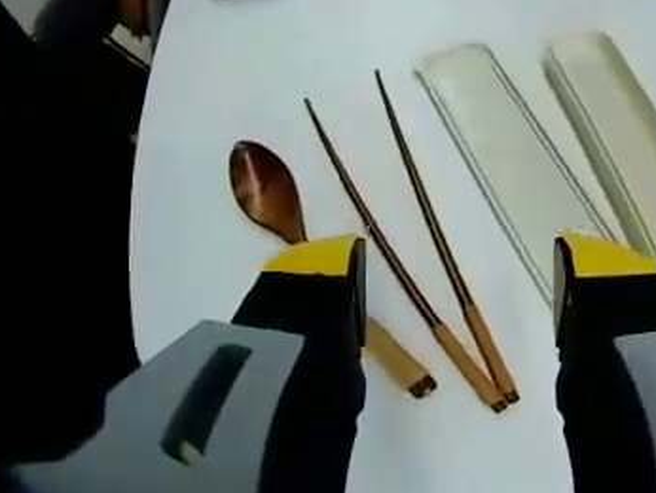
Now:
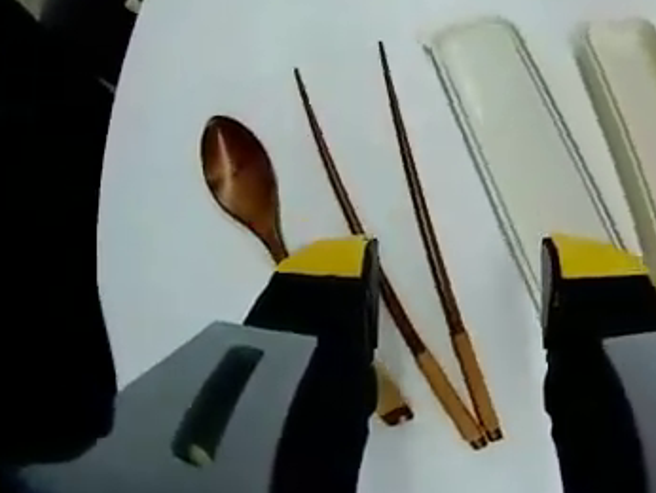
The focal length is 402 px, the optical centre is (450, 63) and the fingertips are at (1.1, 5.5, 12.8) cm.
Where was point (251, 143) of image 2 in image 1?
[274, 162]
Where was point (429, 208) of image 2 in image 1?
[432, 205]
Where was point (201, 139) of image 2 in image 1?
[229, 161]
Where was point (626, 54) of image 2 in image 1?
[587, 63]
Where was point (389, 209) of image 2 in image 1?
[397, 210]
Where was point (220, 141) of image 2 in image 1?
[248, 162]
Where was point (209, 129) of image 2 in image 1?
[236, 153]
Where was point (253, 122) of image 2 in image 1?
[274, 145]
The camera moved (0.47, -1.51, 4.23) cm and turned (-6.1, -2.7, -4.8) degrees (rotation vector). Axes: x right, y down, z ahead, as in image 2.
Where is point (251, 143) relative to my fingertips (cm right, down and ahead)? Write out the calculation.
In image 1: (274, 162)
Lens distortion: significant, but it mostly cancels in the depth
Without the rotation = (274, 162) rotated by (6.1, 2.7, 4.8) degrees = (293, 103)
Shift in x = 293 - 251 = 42 px
Pixels from centre = 293 - 450 = -157 px
Depth = (focal length * move right - pixels from centre * move ahead) / shift = (402 * 0.47 - (-157) * 4.23) / 42 = (188.94 - (-664.11)) / 42 = 853.05 / 42 = 20.3 cm
Right of the camera: about -11.2 cm
Down from the camera: about 4.5 cm
From the fingertips = (right, down, depth) - fingertips = (-11.2, 4.5, 20.3) - (1.1, 5.5, 12.8) = (-12.3, -1.0, 7.5) cm
Between the fingers? no
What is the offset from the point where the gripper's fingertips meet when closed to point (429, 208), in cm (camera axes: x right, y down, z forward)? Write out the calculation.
In image 1: (432, 205)
Lens distortion: small
Without the rotation = (432, 205) rotated by (6.1, 2.7, 4.8) degrees = (442, 157)
Shift in y = 157 - 208 = -51 px
Pixels from centre = 157 - 63 = 94 px
Depth = (focal length * move down - pixels from centre * move ahead) / shift = (402 * (-1.51) - 94 * 4.23) / (-51) = (-607.02 - 397.62) / (-51) = -1004.64 / (-51) = 19.7 cm
Right of the camera: about -1.1 cm
Down from the camera: about 7.5 cm
From the fingertips = (right, down, depth) - fingertips = (-1.1, 7.5, 19.7) - (1.1, 5.5, 12.8) = (-2.2, 2.0, 6.9) cm
Between the fingers? no
